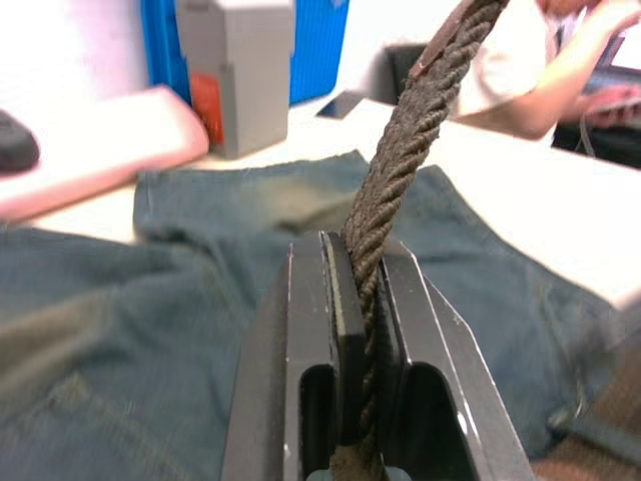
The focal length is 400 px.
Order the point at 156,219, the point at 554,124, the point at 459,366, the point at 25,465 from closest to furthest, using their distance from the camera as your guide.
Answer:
1. the point at 459,366
2. the point at 25,465
3. the point at 156,219
4. the point at 554,124

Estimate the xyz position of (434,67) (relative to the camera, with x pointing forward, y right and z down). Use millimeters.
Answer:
(76, 23, -33)

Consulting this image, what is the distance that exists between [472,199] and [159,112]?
390 millimetres

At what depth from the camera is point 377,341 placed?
6.6 cm

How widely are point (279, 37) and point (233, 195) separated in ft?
0.684

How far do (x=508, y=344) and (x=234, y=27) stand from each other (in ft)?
1.332

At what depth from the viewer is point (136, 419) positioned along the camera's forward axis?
207 millimetres

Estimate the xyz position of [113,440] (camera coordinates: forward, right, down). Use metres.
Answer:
(0.198, -0.103, 0.103)

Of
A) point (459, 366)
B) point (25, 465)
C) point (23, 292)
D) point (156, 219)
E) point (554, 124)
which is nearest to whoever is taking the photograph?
point (459, 366)

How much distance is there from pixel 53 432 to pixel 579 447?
265 millimetres

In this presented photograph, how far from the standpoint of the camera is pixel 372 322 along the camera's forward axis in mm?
68

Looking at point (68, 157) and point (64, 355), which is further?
point (68, 157)

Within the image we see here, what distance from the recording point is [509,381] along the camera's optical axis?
236 millimetres

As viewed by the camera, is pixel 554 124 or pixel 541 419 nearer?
pixel 541 419

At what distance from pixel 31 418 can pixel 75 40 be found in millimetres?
443

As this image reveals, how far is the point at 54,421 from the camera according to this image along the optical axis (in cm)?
20.4

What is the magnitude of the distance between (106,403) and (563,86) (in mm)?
944

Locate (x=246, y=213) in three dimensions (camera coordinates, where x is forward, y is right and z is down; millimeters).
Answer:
(381, -68, -22)

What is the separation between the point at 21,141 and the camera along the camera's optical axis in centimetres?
37.1

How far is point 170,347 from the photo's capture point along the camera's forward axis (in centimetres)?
24.6

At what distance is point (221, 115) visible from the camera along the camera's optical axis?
49.4cm

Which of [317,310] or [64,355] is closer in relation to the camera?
[317,310]

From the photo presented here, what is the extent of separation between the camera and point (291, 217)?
1.212 feet
